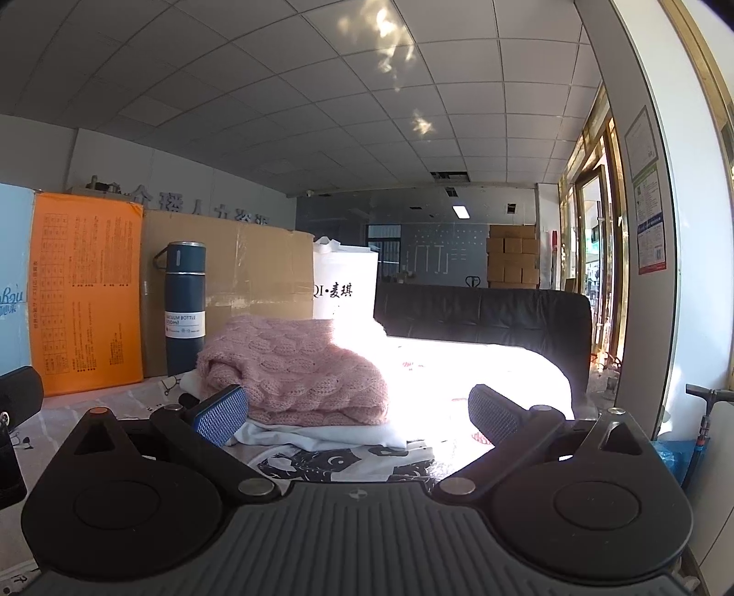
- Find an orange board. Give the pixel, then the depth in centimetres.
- (85, 298), 37.9 cm
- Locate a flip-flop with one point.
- I'd need a view that shows the flip-flop, and this one doesn't.
